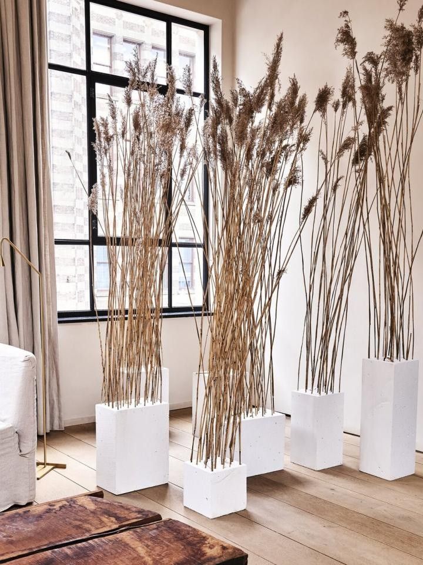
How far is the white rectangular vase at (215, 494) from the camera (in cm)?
236.5
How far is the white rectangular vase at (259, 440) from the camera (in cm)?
288.9
